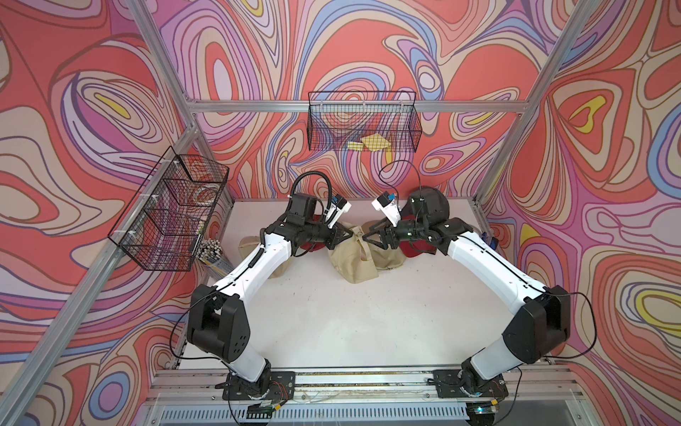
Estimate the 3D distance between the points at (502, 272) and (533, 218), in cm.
57.6
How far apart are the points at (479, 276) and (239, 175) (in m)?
1.02
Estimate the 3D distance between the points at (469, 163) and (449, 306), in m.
0.61
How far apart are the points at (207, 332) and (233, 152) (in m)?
0.81
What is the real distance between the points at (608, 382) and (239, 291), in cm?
92.9
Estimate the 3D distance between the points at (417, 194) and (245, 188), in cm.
87.0
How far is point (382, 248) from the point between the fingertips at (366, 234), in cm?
8.0
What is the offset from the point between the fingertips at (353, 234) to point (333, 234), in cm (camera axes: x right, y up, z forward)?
-5.6, 0.5, -9.1
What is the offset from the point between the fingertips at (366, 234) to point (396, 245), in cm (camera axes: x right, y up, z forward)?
7.5, -2.8, -7.3
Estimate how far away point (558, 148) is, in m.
0.80
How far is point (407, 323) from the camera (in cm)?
86.9
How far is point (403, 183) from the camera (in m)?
1.20
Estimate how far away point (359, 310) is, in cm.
89.6
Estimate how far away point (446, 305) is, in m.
0.92
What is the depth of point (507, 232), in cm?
106.8
